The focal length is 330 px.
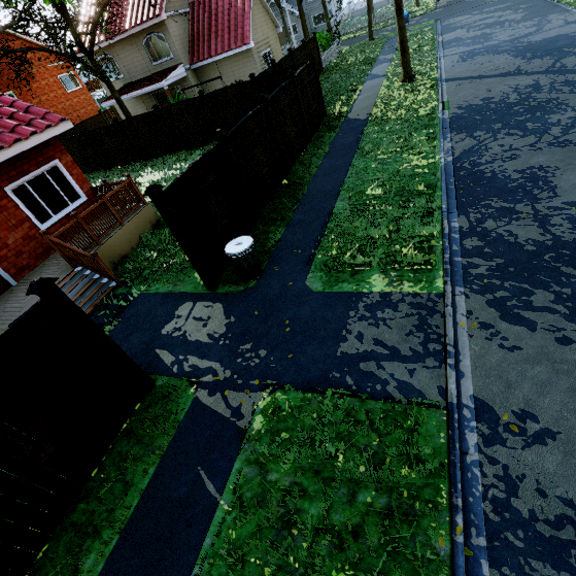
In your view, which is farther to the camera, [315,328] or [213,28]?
[213,28]

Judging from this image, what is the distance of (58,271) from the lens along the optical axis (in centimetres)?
960

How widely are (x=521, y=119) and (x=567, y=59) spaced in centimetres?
585

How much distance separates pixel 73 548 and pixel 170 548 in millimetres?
1469

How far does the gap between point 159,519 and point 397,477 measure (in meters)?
3.14

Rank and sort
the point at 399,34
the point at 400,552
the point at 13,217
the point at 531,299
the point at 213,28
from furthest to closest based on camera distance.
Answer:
the point at 213,28 → the point at 399,34 → the point at 13,217 → the point at 531,299 → the point at 400,552

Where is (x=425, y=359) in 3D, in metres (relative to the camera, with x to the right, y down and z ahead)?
(2.12, 1.11, 4.95)

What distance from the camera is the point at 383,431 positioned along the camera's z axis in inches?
170

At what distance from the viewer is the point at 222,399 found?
216 inches

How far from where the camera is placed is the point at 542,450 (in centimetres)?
360

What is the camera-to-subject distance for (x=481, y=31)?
2110 centimetres

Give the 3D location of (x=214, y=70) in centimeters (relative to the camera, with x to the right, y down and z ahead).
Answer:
(-541, -1622, 2568)

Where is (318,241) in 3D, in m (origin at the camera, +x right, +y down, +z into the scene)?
(0.79, -1.13, 8.21)

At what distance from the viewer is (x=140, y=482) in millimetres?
4802

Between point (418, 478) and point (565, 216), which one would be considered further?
point (565, 216)

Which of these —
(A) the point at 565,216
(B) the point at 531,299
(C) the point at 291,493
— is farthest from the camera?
(A) the point at 565,216

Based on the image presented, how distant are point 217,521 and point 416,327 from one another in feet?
13.3

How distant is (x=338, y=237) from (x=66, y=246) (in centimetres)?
702

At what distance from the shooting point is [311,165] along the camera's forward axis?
12254 millimetres

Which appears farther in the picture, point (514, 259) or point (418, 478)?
point (514, 259)

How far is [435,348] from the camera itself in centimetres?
504

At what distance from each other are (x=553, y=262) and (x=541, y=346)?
1.95 meters

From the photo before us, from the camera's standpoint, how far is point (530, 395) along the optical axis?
161 inches
